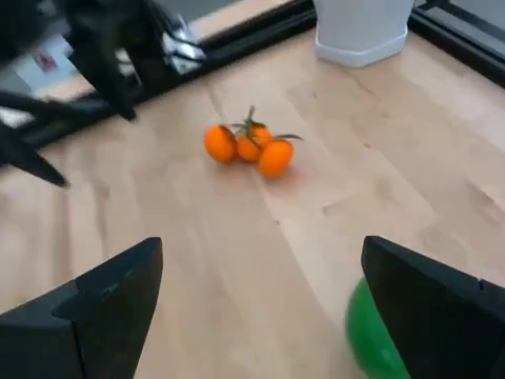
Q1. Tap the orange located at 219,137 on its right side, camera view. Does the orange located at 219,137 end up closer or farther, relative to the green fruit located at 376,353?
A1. Farther

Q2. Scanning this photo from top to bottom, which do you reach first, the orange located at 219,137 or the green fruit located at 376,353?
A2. The orange

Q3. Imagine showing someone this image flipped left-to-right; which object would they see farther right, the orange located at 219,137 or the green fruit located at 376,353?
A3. The orange

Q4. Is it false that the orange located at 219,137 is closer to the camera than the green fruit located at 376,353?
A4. Yes

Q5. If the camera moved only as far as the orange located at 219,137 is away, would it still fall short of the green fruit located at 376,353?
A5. No

